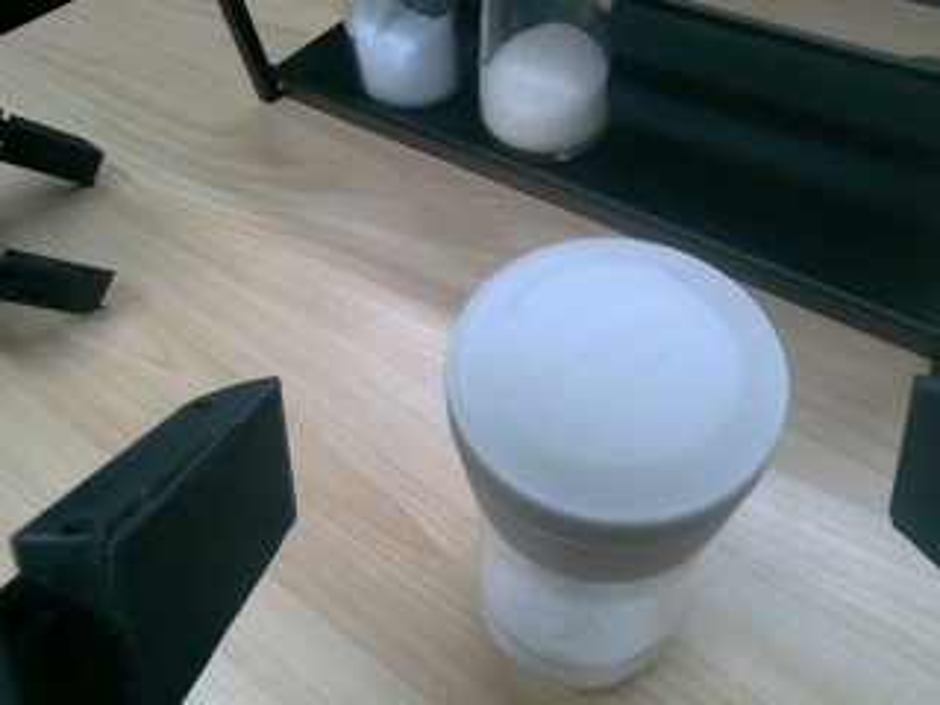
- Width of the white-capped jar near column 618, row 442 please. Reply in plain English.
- Side to side, the width of the white-capped jar near column 618, row 442 is about 1.9 inches.
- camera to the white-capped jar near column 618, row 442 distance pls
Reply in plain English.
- The z-distance from the camera to the white-capped jar near column 618, row 442 is 3.8 inches.
